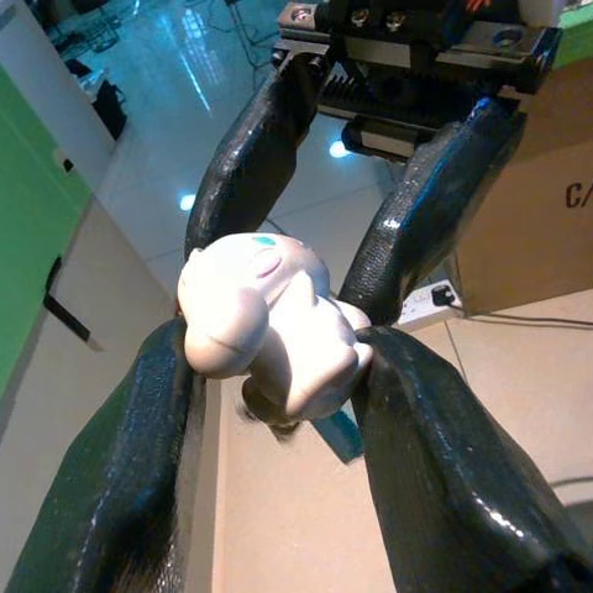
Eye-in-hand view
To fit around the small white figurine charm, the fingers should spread 3.6 cm.
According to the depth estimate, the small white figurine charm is 8.3 cm from the camera.
